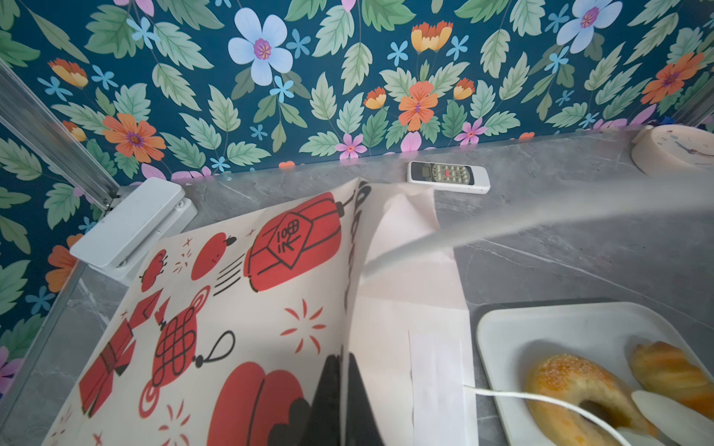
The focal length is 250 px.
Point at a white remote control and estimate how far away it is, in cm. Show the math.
Position in the image: (447, 177)
Edge pixels: (407, 174), (489, 180)
Size in the image = √((489 − 407)² + (180 − 174)²) = 82 px
True size ≈ 13.5 cm
Distance = focal length × true size ÷ size in the image = 250 × 13.5 ÷ 82 = 41.2 cm
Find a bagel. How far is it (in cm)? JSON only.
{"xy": [569, 378], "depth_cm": 23.8}
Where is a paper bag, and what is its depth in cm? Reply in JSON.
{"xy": [249, 349], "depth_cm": 12.4}
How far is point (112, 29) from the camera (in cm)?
31.2
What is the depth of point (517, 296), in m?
0.316
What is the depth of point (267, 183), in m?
0.444
